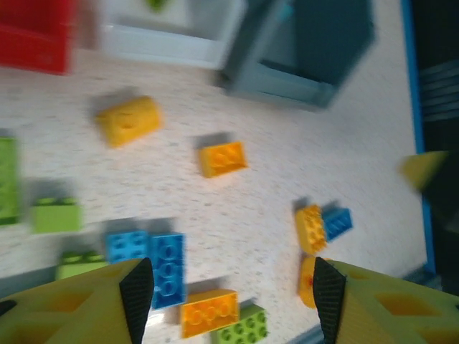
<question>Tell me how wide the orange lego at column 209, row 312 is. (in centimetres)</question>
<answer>3.7 cm</answer>
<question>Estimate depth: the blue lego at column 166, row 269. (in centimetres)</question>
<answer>25.3 cm</answer>
